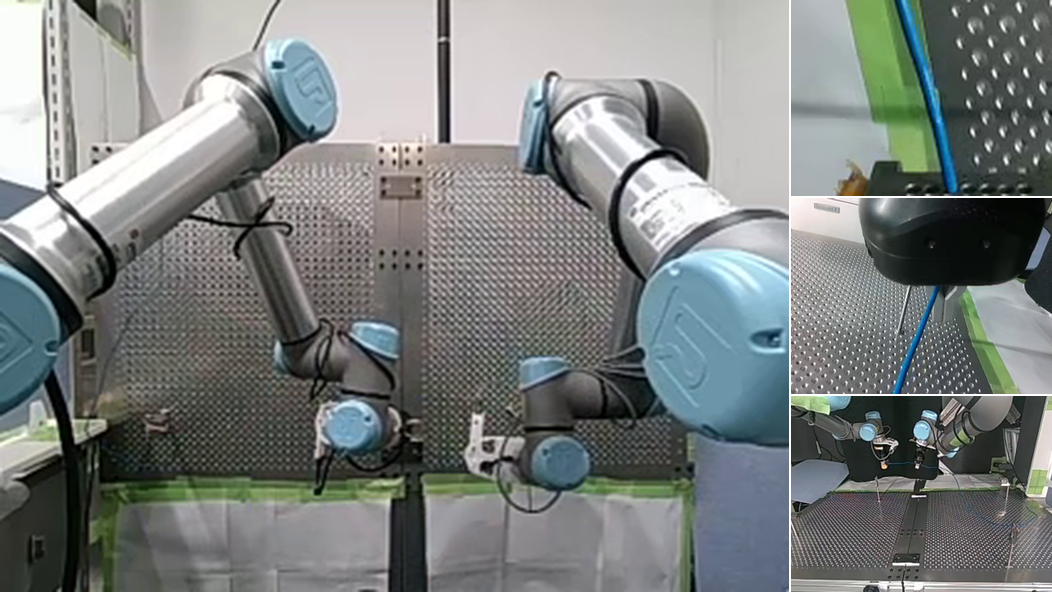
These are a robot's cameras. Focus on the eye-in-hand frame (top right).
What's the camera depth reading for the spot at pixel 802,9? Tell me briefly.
About 41.2 centimetres from the camera.
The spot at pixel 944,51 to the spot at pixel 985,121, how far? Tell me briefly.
About 5.1 centimetres, straight-line.
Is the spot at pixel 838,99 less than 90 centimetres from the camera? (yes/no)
yes
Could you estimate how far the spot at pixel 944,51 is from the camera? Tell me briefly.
Depth: 38.1 centimetres.
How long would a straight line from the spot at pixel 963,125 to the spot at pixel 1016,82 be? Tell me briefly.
4.7 centimetres
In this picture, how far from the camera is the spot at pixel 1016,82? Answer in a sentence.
It's about 37.2 centimetres away.
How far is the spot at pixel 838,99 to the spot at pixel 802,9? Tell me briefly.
~6.4 centimetres
